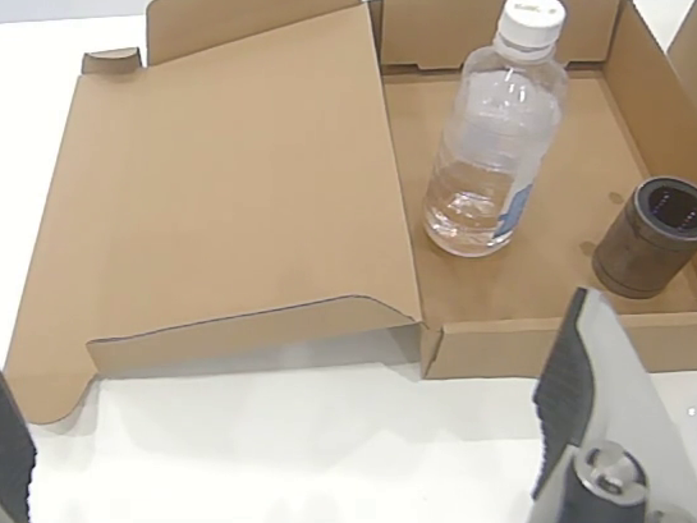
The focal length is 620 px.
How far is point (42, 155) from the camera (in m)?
0.520
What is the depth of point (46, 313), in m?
0.423
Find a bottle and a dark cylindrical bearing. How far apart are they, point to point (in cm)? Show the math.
Bottle: at (509, 104), depth ~ 32.5 cm
Dark cylindrical bearing: at (668, 216), depth ~ 38.4 cm
Offset in the image plane ~ 13.9 cm
Depth offset = 38.4 - 32.5 = 5.9 cm
Straight-line distance = sqrt(offset in the image plane**2 + depth offset**2) = sqrt(13.9**2 + 5.9**2) = 15.1 cm
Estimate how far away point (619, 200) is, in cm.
46.0
